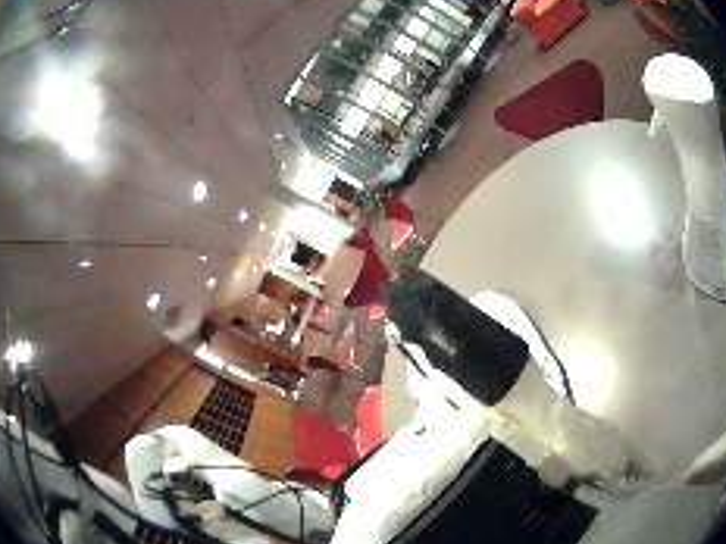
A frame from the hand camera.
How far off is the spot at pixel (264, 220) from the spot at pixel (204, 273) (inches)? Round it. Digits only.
77
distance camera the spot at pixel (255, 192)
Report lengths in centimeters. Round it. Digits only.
437
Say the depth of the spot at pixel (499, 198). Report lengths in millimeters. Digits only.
621
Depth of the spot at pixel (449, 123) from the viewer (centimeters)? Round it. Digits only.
407
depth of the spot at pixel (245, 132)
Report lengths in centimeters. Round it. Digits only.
306
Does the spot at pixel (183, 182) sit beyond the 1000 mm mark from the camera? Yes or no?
Yes.
